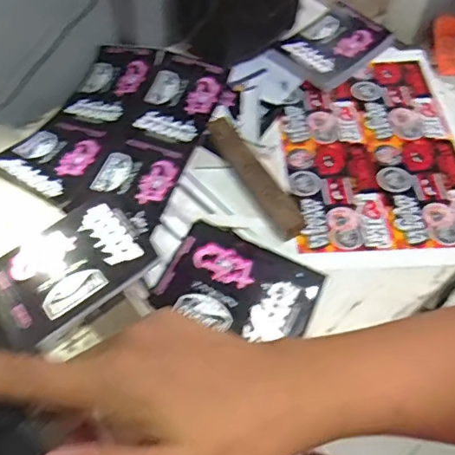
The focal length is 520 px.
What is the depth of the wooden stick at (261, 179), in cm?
89.0
